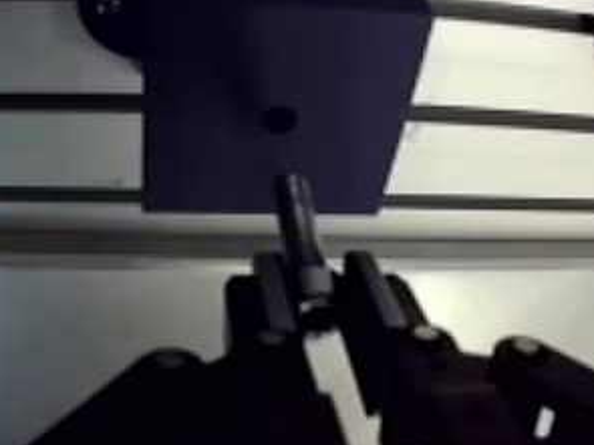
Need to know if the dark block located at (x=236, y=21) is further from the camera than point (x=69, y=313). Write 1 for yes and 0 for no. 0
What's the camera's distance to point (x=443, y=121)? Point (x=443, y=121) sits about 31.6 cm away.
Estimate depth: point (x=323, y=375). The depth is 42.8 cm.
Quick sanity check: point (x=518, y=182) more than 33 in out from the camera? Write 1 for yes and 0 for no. 0
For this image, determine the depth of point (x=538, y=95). Roughly 30.9 cm.
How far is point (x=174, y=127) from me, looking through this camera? Roughly 20.8 cm from the viewpoint.
